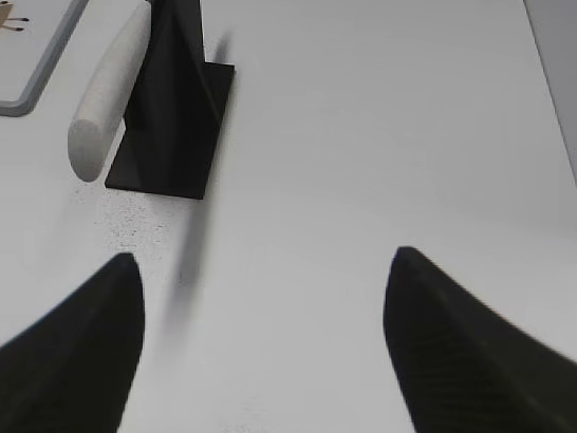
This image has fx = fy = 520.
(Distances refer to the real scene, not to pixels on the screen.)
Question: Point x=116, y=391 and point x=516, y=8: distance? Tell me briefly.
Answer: 60.6 centimetres

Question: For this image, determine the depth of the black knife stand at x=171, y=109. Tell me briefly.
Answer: It's 38.6 centimetres away.

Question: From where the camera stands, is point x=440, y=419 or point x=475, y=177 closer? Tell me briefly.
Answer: That's point x=440, y=419.

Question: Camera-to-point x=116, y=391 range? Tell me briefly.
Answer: The depth is 9.9 centimetres.

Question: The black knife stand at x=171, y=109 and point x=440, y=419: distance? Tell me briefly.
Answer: Straight line: 33.5 centimetres.

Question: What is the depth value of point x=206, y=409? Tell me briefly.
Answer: Its depth is about 32.9 centimetres.

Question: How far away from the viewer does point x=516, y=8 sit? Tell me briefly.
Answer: Approximately 56.8 centimetres.

